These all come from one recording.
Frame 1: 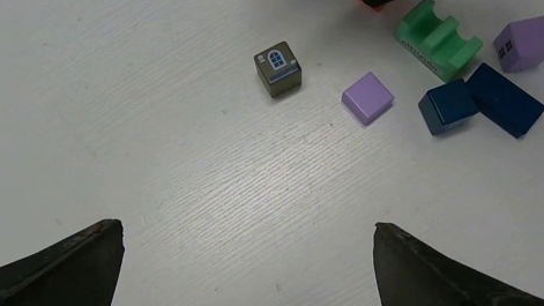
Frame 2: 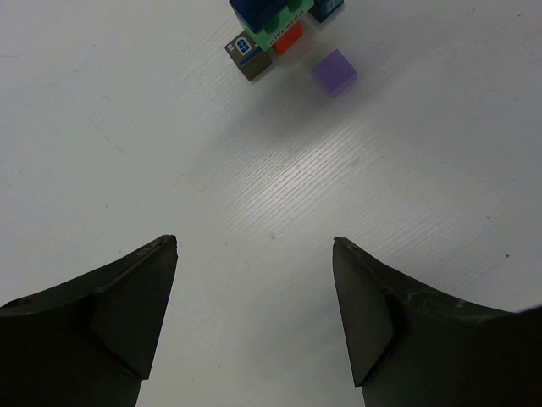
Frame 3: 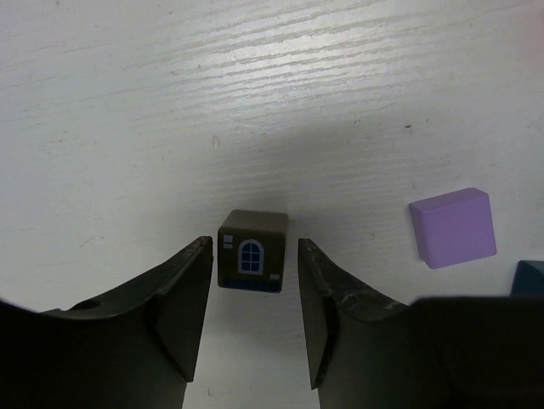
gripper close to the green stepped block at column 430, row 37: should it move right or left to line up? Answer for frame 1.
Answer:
Right.
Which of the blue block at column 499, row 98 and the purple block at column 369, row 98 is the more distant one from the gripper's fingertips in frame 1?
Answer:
The blue block.
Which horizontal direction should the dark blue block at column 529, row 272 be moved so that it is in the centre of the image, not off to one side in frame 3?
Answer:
Left.
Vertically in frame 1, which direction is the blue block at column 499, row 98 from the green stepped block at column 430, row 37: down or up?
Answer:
Down.
